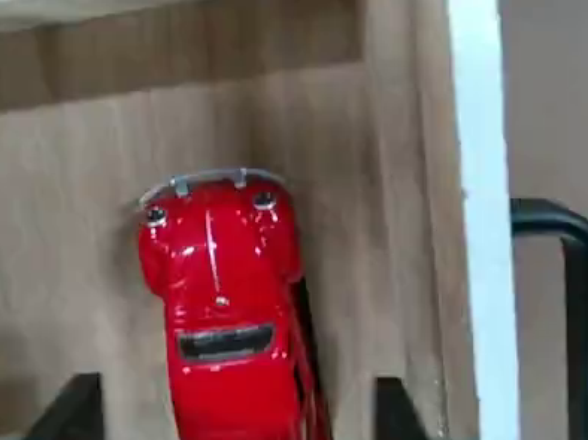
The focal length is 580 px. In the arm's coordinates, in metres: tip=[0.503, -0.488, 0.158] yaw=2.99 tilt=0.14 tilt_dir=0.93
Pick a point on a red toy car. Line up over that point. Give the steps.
Red toy car: pixel (233, 355)
Spot straight below the gripper: (242, 394)
Gap right in the image ≈ -0.002 m
Gap up in the image ≈ 0.013 m
Image right, in the arm's axes = (cos(yaw), sin(yaw)) = (cos(2.99), sin(2.99)) = (-0.989, 0.151)
Image up, in the arm's axes = (-sin(yaw), cos(yaw)) = (-0.151, -0.989)
Move = gap right * image right + gap up * image up = -0.002 * (-0.989, 0.151) + 0.013 * (-0.151, -0.989) = (0.000, -0.013) m
New position = tip + move = (0.503, -0.488) + (0.000, -0.013) = (0.503, -0.501) m
Length of the move = sqrt(0.000^2 + (-0.013)^2) = 0.013 m
Lined up before the move (within 0.02 m)? 0.013 < 0.02, so yes
